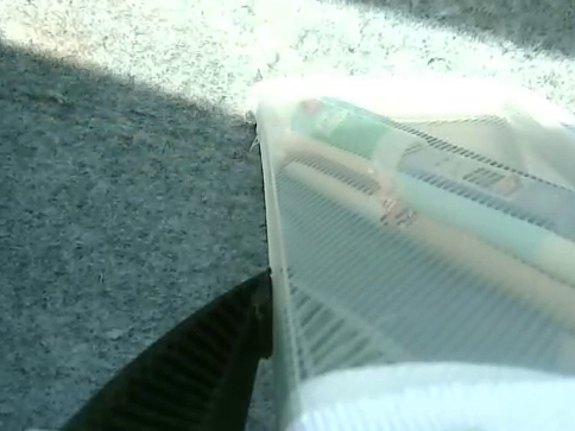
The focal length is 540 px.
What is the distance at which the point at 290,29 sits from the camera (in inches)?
10.18

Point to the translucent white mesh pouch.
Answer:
(409, 283)

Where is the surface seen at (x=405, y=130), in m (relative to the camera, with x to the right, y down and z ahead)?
(0.056, -0.041, 0.253)

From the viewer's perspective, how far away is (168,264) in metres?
0.262

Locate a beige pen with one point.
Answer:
(468, 264)

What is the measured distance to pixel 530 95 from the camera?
0.871 feet

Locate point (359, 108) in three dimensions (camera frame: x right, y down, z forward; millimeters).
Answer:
(35, -52, 259)

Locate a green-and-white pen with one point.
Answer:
[444, 204]

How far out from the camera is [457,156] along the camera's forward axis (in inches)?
9.33

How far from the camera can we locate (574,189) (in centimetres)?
22.3

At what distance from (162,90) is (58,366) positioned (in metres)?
0.142

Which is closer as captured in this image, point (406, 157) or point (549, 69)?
point (406, 157)

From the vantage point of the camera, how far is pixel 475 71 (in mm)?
264

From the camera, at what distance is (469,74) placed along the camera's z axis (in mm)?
264

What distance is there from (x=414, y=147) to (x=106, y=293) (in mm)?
161

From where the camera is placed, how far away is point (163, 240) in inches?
10.27

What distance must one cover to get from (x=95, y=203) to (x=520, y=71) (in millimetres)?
218

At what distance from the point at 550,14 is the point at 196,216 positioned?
0.659ft
